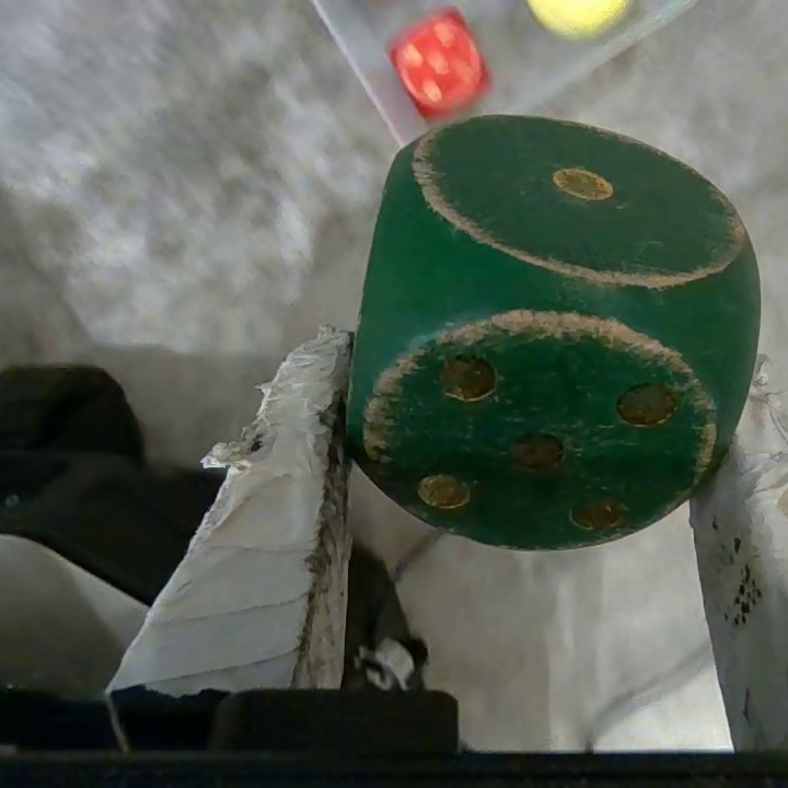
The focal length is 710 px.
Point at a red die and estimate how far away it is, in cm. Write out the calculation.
Position in the image: (436, 56)
Edges: (402, 83), (476, 46)
Size in the image = √((476 - 402)² + (83 - 46)²) = 83 px
Real size ≈ 4.8 cm
Depth = focal length · real size / size in the image = 710 · 4.8 / 83 = 41.1 cm
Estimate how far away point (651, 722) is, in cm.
65.8
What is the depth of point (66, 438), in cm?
47.0
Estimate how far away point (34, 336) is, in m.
0.549
